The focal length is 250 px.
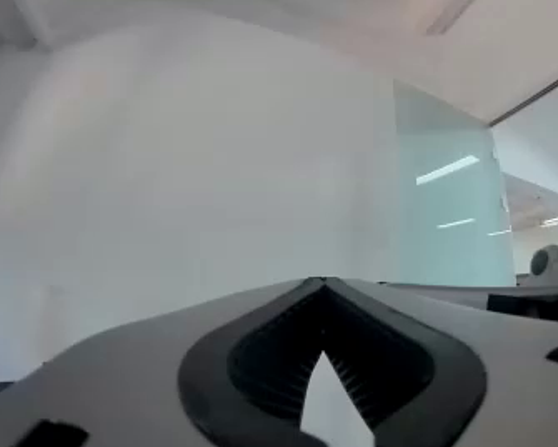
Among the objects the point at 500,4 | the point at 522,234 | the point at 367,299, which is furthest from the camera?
the point at 522,234

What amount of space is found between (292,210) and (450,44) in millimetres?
2248

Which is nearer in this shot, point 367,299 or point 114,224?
point 367,299

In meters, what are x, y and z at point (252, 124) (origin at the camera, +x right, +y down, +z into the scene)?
(-0.128, -0.432, 1.054)

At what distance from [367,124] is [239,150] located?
2.153ft

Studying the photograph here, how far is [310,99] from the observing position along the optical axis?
111.7cm

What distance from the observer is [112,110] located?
0.961 m

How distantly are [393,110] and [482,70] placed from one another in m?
1.303

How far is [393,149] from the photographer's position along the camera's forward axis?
113.7 centimetres

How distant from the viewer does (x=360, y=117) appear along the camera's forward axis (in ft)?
3.740

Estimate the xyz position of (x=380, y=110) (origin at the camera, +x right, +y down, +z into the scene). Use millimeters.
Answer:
(539, -586, 1164)

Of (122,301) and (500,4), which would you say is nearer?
(122,301)

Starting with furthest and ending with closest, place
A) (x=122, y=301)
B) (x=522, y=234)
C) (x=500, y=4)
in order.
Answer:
1. (x=522, y=234)
2. (x=500, y=4)
3. (x=122, y=301)

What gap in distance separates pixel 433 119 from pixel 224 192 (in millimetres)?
1211

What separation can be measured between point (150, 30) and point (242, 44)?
51.7cm

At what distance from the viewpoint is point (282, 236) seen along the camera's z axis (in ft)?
3.334

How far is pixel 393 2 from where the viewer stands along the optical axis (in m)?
1.438

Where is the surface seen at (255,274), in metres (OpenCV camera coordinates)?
(-0.089, 0.193, 0.985)

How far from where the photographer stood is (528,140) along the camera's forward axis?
144.4 centimetres

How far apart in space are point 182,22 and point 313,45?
0.767 m

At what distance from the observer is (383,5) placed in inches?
58.67

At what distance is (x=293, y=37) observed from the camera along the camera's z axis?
1160 millimetres
